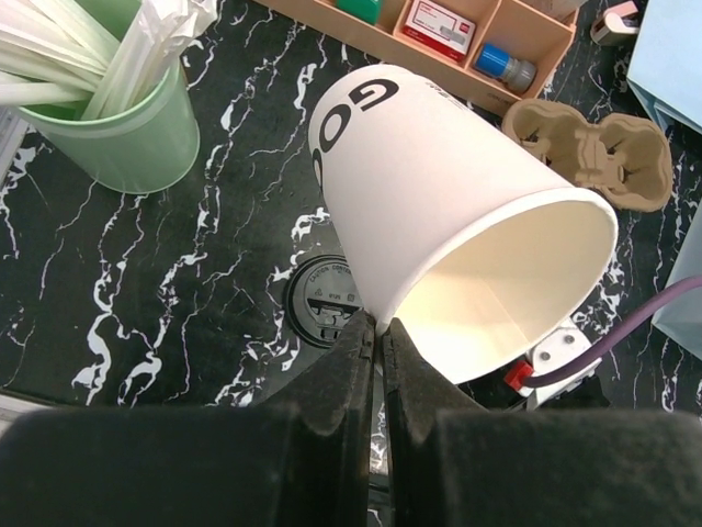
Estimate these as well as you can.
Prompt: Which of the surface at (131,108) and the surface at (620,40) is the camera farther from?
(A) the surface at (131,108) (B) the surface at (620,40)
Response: (B) the surface at (620,40)

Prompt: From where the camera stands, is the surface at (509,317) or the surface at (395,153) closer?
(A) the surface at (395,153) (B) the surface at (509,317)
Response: (A) the surface at (395,153)

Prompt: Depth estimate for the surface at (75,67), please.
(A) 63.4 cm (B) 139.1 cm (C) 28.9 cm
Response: (C) 28.9 cm

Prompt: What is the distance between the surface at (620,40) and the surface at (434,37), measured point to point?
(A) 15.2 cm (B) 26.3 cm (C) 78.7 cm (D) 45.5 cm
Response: (B) 26.3 cm

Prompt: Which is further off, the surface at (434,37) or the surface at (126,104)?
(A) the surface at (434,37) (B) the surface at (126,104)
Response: (A) the surface at (434,37)

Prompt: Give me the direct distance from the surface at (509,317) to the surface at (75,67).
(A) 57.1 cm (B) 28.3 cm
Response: (B) 28.3 cm

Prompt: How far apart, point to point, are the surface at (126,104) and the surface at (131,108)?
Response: 0.5 cm

